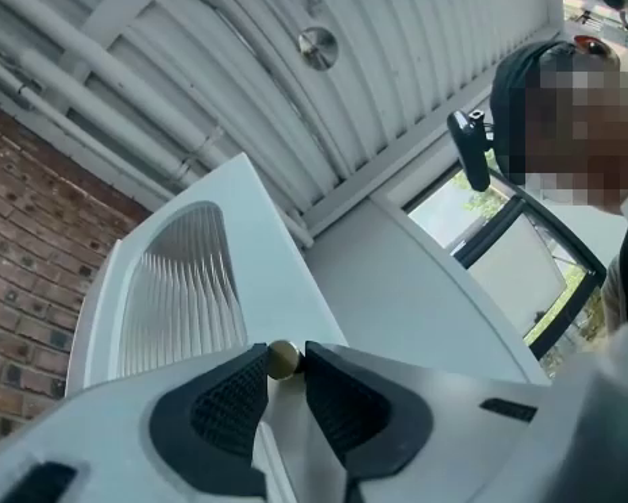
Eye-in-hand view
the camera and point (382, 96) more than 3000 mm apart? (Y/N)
N.

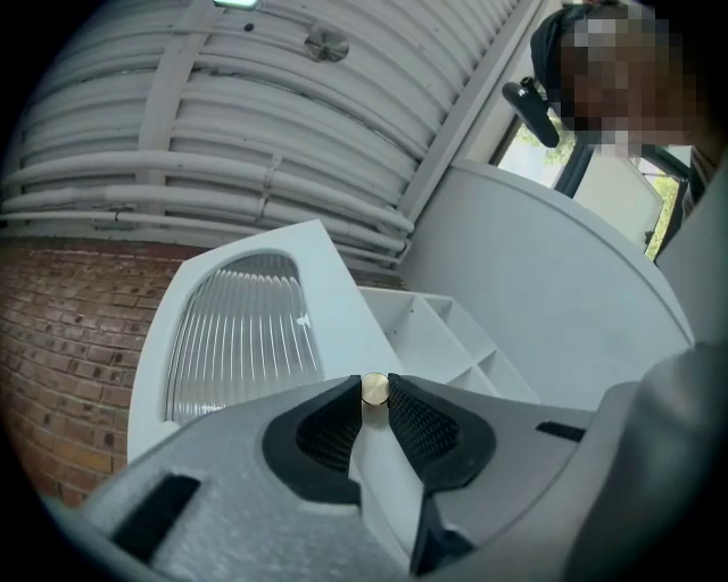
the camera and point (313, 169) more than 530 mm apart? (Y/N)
Y.

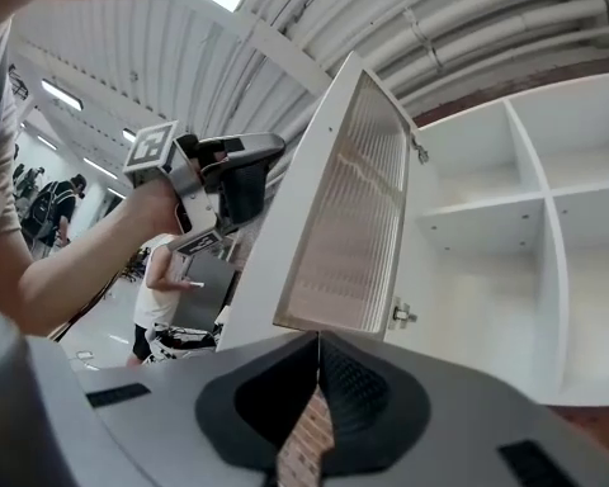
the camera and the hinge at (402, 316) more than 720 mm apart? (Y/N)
N.

